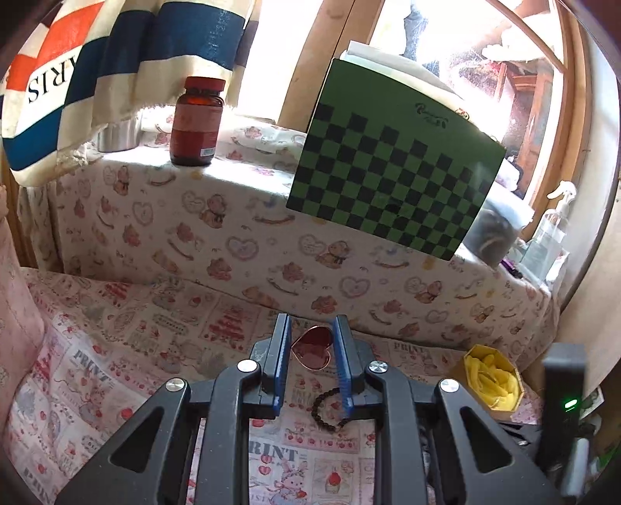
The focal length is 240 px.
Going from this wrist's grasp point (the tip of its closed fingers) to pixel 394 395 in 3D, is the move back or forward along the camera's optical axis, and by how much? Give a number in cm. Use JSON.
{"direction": "back", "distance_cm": 7.0}

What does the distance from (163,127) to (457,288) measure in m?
0.470

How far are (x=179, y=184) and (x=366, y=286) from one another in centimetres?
23.3

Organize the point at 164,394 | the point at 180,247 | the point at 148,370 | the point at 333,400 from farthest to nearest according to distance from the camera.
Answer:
the point at 180,247 > the point at 333,400 > the point at 148,370 > the point at 164,394

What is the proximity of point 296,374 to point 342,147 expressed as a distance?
21.0cm

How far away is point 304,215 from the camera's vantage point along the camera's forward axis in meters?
0.223

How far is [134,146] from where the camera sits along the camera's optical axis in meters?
0.249

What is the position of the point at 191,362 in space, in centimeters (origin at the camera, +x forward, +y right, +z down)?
(19.4, -11.2, 9.9)

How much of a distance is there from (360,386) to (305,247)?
0.596 ft

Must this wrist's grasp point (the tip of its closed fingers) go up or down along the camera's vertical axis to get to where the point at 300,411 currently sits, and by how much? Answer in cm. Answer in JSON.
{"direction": "down", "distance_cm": 10.3}

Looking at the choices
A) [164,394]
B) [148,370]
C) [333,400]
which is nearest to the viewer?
[164,394]

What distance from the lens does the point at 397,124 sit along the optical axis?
15.1 cm

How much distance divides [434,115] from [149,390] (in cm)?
32.8

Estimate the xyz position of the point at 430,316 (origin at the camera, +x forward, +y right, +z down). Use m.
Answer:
(0.287, 0.164, 0.076)

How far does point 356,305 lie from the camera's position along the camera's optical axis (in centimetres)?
28.4

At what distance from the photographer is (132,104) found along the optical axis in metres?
0.143

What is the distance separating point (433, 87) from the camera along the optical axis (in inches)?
6.10

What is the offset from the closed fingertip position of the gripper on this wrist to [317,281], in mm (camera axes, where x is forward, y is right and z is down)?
(136, 10, -11)

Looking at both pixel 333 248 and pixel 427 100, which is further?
pixel 333 248

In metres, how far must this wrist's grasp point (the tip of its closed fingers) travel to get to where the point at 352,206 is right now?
0.107

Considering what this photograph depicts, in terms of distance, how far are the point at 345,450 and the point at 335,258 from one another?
192 millimetres

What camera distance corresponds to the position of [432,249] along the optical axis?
210 mm

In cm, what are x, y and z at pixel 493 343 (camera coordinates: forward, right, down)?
(32.4, 34.3, 15.6)

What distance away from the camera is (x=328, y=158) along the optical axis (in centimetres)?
17.1

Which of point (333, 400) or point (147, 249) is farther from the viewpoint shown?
point (147, 249)

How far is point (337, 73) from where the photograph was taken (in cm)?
13.3
